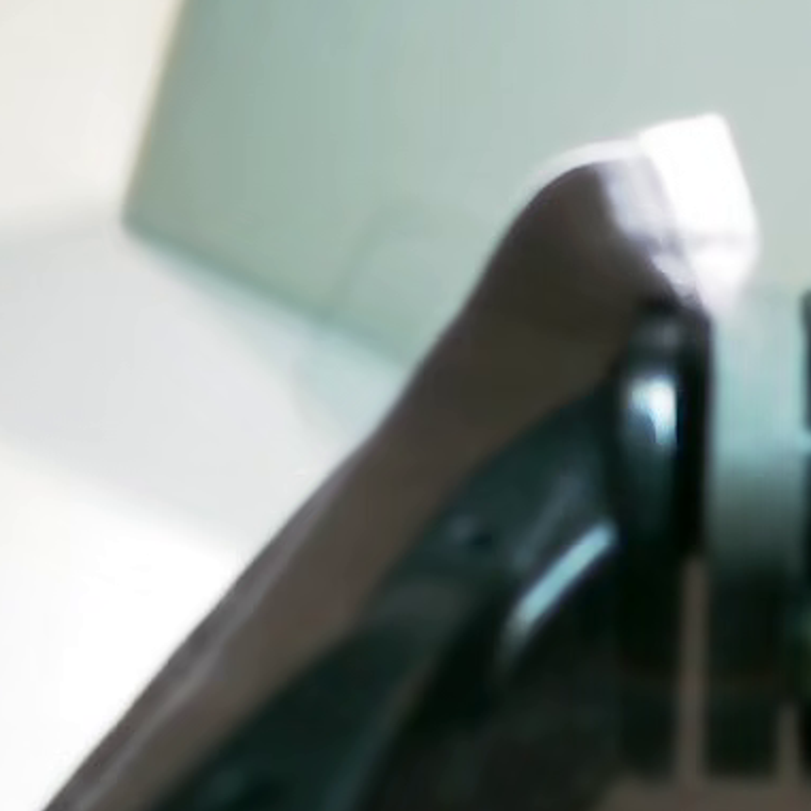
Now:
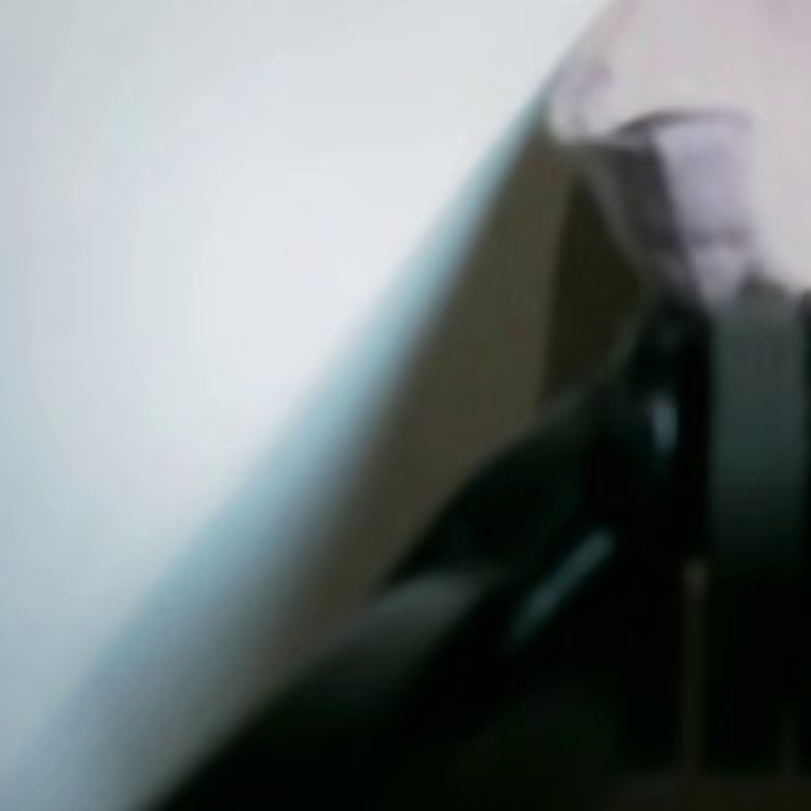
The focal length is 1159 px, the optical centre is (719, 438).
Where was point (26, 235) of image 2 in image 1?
out of view
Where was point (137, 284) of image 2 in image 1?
out of view
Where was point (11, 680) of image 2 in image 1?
out of view
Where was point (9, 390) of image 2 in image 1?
out of view
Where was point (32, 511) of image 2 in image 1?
out of view
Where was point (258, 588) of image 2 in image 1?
out of view
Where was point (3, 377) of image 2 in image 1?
out of view
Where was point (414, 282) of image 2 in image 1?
out of view
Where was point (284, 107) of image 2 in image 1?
out of view
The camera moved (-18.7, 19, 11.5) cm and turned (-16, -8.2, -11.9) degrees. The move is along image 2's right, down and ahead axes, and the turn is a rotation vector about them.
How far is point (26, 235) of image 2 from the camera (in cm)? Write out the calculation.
Match in image 1: out of view, so can't triangulate
Depth ≈ 20.7 cm
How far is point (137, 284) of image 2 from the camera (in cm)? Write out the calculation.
Match in image 1: out of view, so can't triangulate
Depth ≈ 21.4 cm
